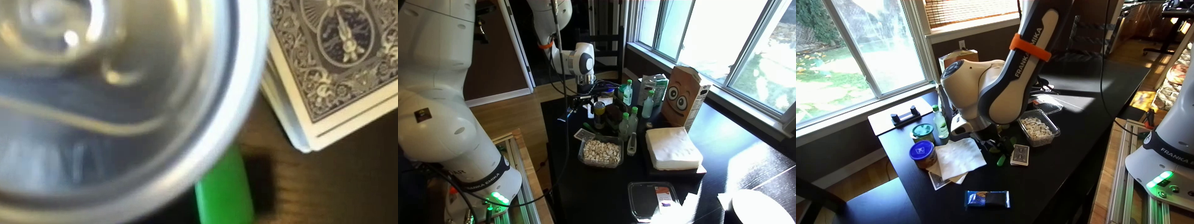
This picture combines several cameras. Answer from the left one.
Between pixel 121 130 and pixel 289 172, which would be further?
pixel 289 172

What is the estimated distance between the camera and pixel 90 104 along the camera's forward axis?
7.7cm

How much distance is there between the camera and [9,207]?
7.7 cm

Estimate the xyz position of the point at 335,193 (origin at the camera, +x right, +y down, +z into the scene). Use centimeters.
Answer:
(5.8, 3.5, 23.3)

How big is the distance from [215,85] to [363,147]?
0.562ft

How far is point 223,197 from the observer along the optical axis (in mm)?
215

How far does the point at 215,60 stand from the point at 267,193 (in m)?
0.15

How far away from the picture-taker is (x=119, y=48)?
76 millimetres

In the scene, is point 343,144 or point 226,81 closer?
point 226,81

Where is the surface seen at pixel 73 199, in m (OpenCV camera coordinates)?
(-0.018, 0.013, 0.079)

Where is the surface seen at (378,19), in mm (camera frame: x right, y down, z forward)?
(72, -36, 230)

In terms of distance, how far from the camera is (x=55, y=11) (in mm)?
72

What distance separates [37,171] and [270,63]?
153 mm

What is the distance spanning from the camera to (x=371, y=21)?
0.751 ft

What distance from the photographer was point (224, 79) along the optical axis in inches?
3.17

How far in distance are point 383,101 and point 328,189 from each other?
4.2 cm

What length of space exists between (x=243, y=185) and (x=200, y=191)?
18mm

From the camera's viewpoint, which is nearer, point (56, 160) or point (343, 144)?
point (56, 160)

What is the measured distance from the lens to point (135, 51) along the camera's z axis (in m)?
0.08

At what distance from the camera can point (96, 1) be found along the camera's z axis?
73mm
